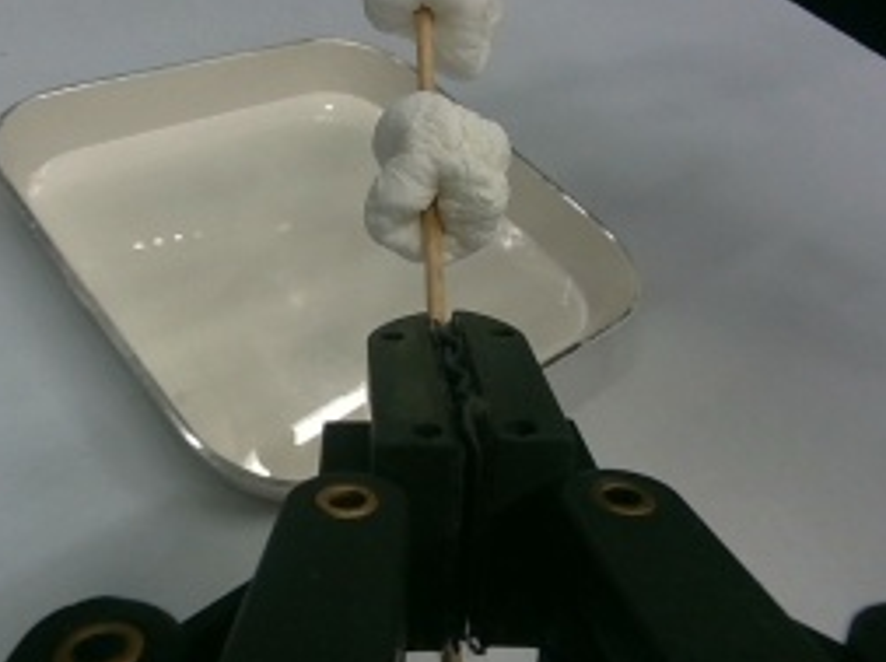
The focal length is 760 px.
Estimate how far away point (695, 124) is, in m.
0.336
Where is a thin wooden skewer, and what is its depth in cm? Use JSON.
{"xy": [432, 229], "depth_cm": 10.2}
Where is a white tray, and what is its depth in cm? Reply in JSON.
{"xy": [183, 169], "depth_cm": 23.8}
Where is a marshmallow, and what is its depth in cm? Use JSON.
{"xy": [443, 152], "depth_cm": 9.7}
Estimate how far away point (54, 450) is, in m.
0.171
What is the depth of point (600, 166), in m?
0.297
